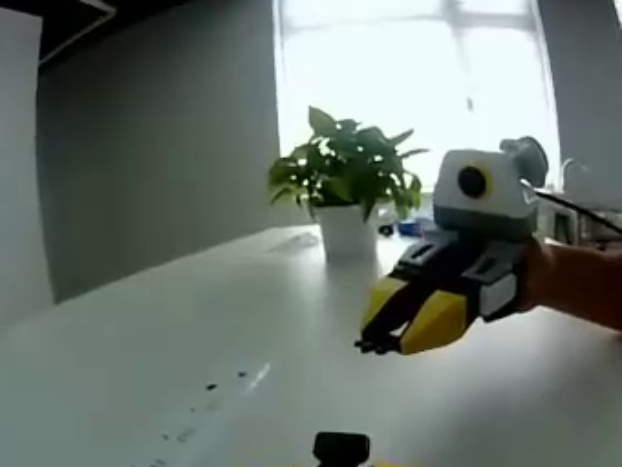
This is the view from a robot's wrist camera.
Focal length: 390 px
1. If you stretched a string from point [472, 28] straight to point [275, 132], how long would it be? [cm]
147.8 cm
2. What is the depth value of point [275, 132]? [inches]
95.3 in
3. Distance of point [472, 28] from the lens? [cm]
213.7 cm
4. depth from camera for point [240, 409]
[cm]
30.1 cm
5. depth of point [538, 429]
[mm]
220 mm
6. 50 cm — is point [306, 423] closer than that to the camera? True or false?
true
